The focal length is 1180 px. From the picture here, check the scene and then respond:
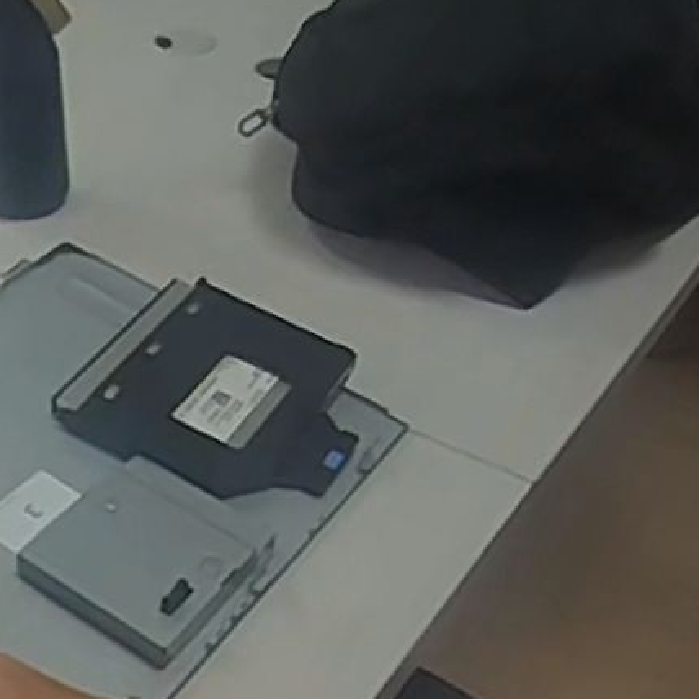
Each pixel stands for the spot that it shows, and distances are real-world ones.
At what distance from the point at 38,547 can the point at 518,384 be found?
355 mm

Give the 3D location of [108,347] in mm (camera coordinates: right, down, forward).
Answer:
(-145, -1, 701)

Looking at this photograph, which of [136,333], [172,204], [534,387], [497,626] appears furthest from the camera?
[497,626]

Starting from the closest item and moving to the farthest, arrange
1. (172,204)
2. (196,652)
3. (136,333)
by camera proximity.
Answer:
(196,652) → (136,333) → (172,204)

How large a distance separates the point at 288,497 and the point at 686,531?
1.203m

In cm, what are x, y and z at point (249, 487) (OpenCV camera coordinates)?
(-5.5, 7.6, 64.7)

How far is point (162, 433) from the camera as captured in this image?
0.653 meters

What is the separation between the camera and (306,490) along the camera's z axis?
2.146 ft

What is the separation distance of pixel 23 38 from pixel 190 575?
43.6 cm

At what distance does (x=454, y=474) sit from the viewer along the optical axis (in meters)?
0.681

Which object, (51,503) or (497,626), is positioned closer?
(51,503)

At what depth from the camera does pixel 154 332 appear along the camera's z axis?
2.327ft

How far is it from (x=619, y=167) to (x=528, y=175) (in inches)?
3.09

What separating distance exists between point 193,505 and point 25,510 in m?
0.088

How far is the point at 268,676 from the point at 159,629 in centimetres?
7.0

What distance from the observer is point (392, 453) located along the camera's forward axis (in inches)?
26.78

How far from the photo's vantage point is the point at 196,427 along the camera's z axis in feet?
2.169

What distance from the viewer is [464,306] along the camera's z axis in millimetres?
825

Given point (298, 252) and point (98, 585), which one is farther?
point (298, 252)

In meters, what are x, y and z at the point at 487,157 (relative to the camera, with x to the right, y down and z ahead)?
(0.087, -0.122, 0.760)

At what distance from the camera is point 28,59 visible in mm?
827

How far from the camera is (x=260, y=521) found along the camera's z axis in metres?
0.626
